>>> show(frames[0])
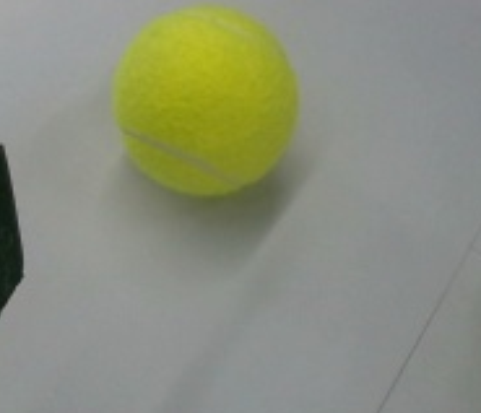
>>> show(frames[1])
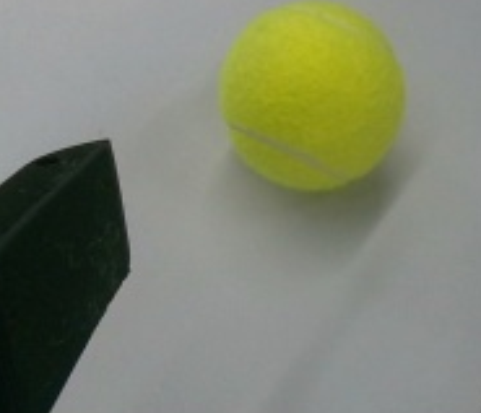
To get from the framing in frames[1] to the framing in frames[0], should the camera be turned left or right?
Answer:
right
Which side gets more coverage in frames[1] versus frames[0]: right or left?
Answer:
left
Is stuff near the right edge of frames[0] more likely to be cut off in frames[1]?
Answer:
yes
